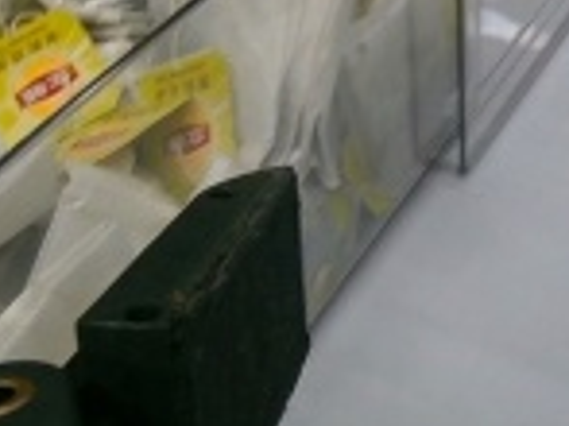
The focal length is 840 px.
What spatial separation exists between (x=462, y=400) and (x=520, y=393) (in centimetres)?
1.4

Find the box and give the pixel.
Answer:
[257, 25]

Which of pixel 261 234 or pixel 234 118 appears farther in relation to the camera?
pixel 234 118

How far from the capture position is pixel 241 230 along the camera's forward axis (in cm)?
8.8

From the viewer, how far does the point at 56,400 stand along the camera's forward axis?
7.2 cm

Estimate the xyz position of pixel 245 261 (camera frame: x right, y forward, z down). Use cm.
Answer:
(-0.3, 8.5, 0.5)

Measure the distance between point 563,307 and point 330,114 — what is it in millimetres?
76

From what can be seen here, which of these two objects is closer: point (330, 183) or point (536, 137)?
point (330, 183)

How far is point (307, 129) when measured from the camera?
0.625 ft

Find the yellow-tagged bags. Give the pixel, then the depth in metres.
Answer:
[40,63], 0.217 metres

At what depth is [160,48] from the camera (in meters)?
0.135

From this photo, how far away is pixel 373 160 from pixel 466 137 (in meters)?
0.035

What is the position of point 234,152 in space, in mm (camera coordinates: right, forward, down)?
(-10, 189, -13)

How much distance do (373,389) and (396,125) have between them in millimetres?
64

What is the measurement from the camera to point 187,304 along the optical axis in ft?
0.246

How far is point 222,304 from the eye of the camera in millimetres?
79

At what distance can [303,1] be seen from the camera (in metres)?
0.186

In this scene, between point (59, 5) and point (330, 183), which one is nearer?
point (330, 183)

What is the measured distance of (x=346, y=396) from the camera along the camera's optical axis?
0.652ft
